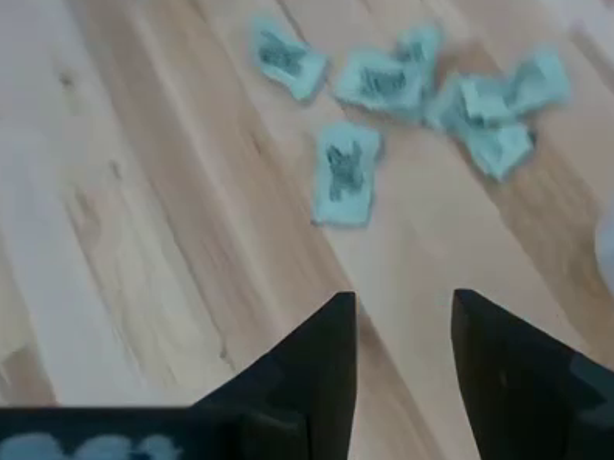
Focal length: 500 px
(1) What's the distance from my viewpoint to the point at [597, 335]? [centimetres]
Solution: approx. 23.6 centimetres
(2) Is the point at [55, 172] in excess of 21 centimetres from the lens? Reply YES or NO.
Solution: YES
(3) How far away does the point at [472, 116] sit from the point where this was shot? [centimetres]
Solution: approx. 27.1 centimetres
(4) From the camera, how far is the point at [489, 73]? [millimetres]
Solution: approx. 281 millimetres
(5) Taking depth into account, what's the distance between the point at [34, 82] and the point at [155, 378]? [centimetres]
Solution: approx. 21.5 centimetres
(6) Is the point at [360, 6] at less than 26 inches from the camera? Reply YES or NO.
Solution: YES
